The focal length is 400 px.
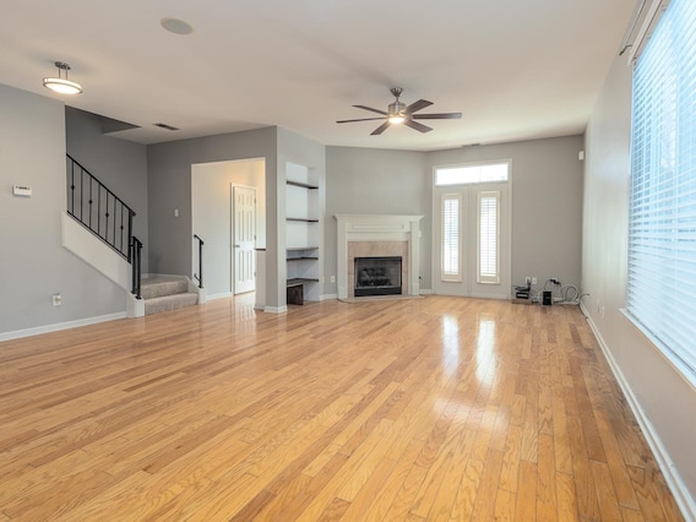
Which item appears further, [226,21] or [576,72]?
[576,72]

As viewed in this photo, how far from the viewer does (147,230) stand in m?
7.31

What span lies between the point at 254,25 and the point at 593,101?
14.1 ft

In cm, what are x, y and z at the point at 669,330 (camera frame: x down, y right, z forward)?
(36, 168, 210)

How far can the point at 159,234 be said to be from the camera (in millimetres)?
7229

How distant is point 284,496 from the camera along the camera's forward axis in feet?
5.83

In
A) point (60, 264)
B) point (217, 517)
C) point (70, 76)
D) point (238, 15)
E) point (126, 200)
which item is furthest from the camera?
point (126, 200)

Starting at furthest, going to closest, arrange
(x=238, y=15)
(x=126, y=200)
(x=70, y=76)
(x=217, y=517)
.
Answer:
1. (x=126, y=200)
2. (x=70, y=76)
3. (x=238, y=15)
4. (x=217, y=517)

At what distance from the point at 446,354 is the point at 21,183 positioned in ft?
17.0

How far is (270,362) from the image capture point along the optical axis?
12.2 ft

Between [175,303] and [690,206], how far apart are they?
6.40 meters

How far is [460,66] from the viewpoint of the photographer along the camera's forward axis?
13.2 ft

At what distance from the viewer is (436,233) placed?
7900mm

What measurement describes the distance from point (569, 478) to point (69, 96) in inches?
238

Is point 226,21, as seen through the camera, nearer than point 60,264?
Yes

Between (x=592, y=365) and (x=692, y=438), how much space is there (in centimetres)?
206

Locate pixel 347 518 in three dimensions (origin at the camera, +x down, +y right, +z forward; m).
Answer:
(1.07, 0.00, 1.64)

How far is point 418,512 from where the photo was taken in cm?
168

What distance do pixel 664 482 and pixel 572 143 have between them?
20.5 ft

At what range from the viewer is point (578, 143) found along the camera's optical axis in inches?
268

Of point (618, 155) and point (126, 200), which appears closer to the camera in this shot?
point (618, 155)

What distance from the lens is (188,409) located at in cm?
266

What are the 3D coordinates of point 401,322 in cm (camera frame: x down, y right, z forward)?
(84, 72, 541)
